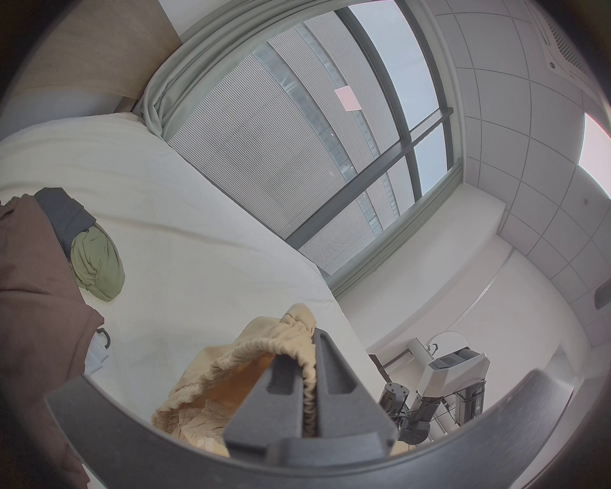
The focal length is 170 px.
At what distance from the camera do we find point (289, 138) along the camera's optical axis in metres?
1.084

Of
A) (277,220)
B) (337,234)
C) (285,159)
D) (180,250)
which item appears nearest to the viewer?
(180,250)

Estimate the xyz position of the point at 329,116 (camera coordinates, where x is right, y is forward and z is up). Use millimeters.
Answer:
(184, 1072, 996)

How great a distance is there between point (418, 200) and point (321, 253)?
144.7cm

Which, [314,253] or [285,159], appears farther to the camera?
[314,253]

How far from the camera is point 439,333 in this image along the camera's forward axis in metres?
1.746

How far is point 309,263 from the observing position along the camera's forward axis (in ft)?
5.369

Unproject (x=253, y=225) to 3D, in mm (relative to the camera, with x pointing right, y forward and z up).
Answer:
(-339, 1045, 129)

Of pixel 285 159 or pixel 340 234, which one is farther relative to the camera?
pixel 340 234

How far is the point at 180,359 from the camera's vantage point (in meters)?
0.210

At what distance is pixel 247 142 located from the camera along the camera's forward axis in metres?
0.995

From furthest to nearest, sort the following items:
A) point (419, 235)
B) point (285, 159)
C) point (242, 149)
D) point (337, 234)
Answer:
point (419, 235) > point (337, 234) > point (285, 159) > point (242, 149)

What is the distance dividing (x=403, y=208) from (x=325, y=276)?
1.330 meters

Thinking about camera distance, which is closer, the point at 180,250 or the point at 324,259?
the point at 180,250

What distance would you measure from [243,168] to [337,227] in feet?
3.391

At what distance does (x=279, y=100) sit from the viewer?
88.9cm

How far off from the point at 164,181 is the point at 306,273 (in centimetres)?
104.7

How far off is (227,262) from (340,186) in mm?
1304

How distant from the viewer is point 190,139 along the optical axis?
2.691 feet

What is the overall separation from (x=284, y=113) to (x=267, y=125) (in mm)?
147

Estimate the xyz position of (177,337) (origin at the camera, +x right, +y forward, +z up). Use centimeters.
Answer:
(-24.1, 23.5, -17.3)

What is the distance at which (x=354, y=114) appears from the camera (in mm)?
1122

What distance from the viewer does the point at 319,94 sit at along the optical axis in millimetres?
939
